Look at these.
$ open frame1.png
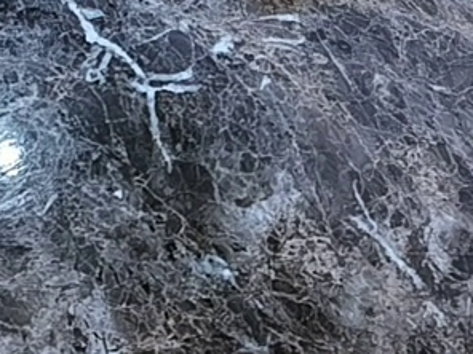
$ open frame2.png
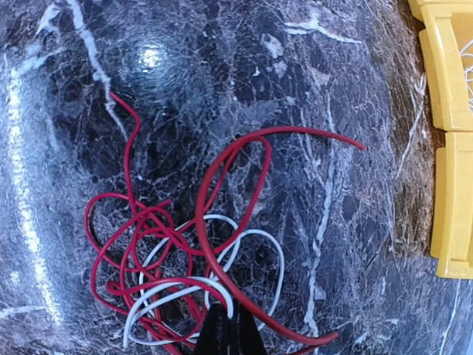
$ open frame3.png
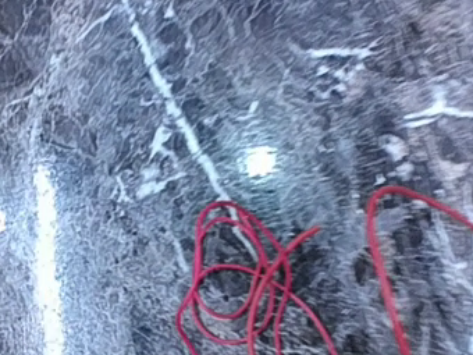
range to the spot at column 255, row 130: 10 in.
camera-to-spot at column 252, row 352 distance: 8 in.
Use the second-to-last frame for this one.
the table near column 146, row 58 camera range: 5 in.
